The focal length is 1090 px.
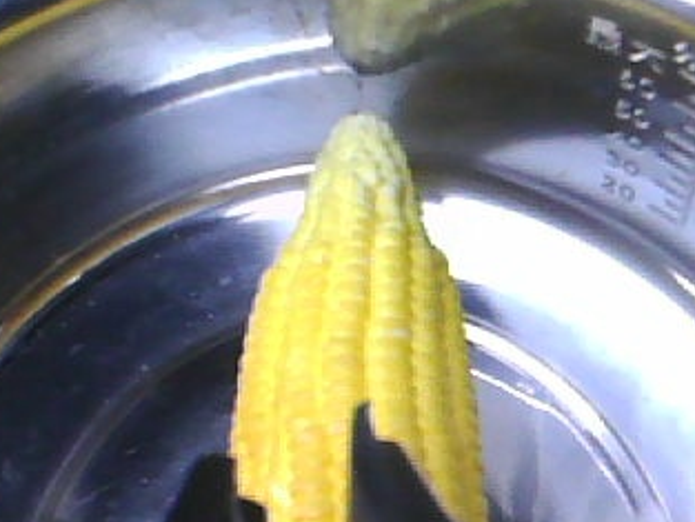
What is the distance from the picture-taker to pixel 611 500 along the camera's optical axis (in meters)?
0.220

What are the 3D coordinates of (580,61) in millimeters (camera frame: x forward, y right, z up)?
(182, 38, 33)

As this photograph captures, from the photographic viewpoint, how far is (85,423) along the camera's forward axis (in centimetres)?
22.7

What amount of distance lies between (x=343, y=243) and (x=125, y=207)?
7.1 centimetres

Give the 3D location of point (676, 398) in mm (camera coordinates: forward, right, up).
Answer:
(208, 60, -25)

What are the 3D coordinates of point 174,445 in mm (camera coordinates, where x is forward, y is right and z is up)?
(229, -36, -39)

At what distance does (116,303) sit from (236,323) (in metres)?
0.026

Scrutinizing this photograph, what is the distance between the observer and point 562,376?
22.1 cm

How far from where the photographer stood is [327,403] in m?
0.147

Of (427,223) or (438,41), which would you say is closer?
(438,41)

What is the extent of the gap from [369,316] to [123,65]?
72mm

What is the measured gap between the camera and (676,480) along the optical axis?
0.209m

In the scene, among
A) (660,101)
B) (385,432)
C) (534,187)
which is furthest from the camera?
(534,187)

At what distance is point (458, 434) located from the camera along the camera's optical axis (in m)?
0.150

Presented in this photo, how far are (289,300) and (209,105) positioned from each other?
6.2cm

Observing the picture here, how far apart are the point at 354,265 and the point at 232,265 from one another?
0.068 metres

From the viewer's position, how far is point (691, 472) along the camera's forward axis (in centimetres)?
20.7

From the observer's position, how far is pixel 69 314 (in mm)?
227

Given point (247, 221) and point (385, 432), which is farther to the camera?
point (247, 221)

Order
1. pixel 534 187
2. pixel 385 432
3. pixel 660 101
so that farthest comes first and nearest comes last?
pixel 534 187
pixel 660 101
pixel 385 432

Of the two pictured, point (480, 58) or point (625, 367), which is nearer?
point (480, 58)

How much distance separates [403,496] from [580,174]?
11.3 centimetres

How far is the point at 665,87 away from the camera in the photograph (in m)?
0.177
